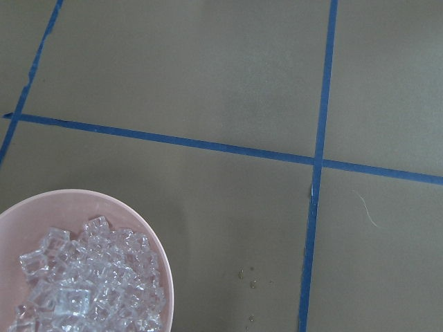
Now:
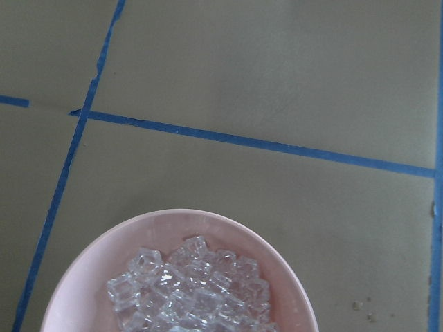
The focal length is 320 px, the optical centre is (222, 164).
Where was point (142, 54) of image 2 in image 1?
[69, 63]
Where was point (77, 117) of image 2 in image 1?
[10, 120]
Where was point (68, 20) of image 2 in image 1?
[6, 35]
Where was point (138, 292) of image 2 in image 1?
[47, 264]
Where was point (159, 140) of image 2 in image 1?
[79, 138]
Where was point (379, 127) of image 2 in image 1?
[269, 123]
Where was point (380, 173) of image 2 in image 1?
[267, 162]
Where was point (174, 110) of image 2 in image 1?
[94, 111]
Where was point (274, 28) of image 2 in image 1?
[184, 39]
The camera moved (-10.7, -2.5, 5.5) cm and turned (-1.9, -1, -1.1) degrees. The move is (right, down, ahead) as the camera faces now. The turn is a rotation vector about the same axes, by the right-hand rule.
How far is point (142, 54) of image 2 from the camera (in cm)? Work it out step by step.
In image 1: (69, 63)
Lens distortion: small
With the camera's turn undone = (69, 63) rotated by (1.9, 1, 1.1) degrees = (76, 49)
Shift in x = 76 - 142 = -66 px
Pixels from centre = 76 - 222 = -146 px
Depth = (focal length · move right - pixels from centre · move ahead) / shift = (320 · (-10.7) - (-146) · 5.5) / (-66) = (-3424 - (-803)) / (-66) = -2621 / (-66) = 39.7 cm
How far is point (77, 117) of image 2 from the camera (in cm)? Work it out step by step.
In image 1: (10, 120)
Lens distortion: small
With the camera's turn undone = (10, 120) rotated by (1.9, 1, 1.1) degrees = (18, 106)
Shift in x = 18 - 77 = -59 px
Pixels from centre = 18 - 222 = -204 px
Depth = (focal length · move right - pixels from centre · move ahead) / shift = (320 · (-10.7) - (-204) · 5.5) / (-59) = (-3424 - (-1122)) / (-59) = -2302 / (-59) = 39.0 cm
